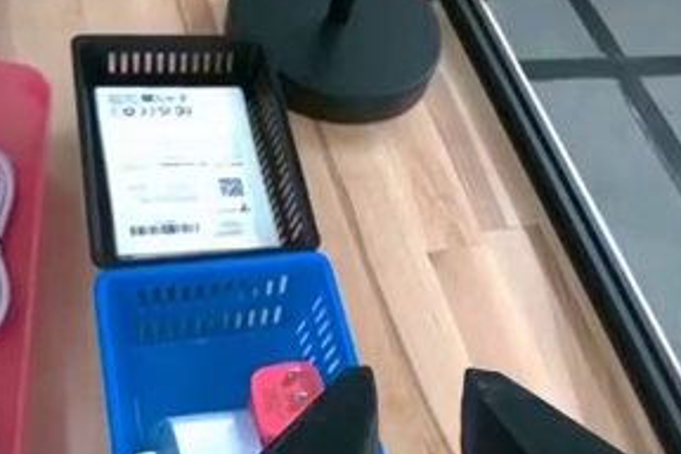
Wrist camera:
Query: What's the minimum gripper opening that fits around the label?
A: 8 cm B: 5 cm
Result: A: 8 cm
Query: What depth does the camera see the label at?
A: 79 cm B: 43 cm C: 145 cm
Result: B: 43 cm
